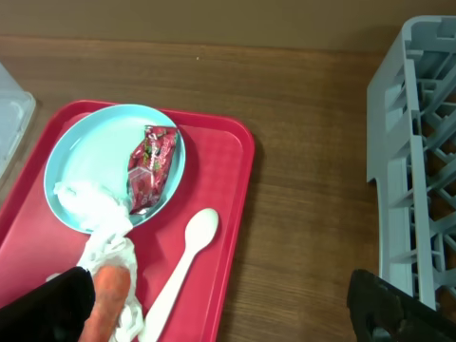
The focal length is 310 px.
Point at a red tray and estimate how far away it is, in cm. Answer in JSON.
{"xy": [29, 248], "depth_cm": 37.1}
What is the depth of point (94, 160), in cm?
41.5
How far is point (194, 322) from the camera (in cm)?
31.4
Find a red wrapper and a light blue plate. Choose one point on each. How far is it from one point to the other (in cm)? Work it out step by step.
Red wrapper: pixel (150, 161), depth ≈ 38.6 cm
Light blue plate: pixel (93, 148), depth ≈ 42.3 cm
Gap in the image plane ≈ 8.9 cm
Depth gap = 42.3 − 38.6 = 3.7 cm
Distance = √(gap in the image plane² + depth gap²) = √(8.9² + 3.7²) = 9.6 cm
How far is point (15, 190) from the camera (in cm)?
39.9
